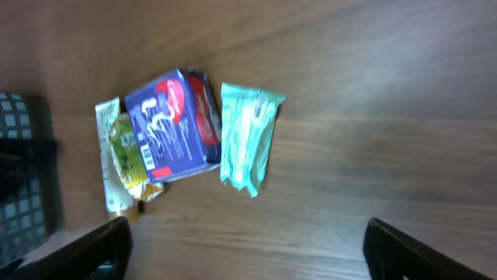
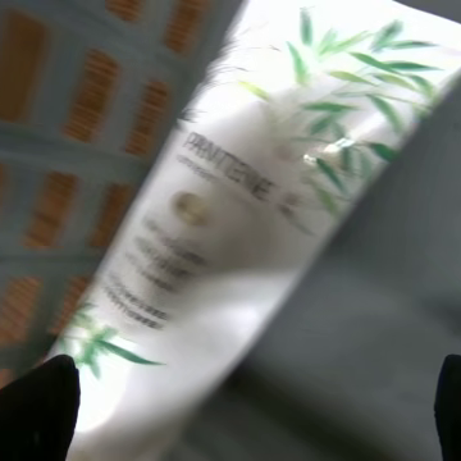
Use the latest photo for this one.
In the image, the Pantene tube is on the right.
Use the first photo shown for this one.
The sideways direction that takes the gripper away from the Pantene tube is right.
